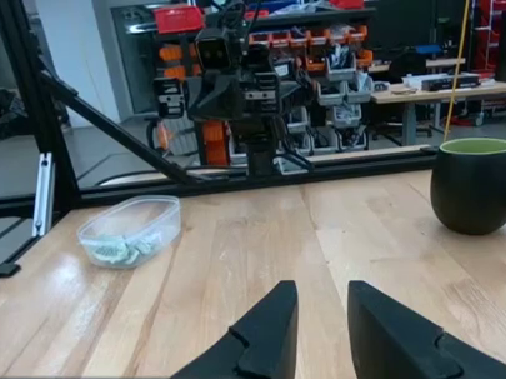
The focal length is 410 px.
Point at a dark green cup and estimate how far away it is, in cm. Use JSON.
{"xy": [482, 169], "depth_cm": 45.6}
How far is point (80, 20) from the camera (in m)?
4.95
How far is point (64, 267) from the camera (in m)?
0.53
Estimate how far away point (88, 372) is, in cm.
34.1
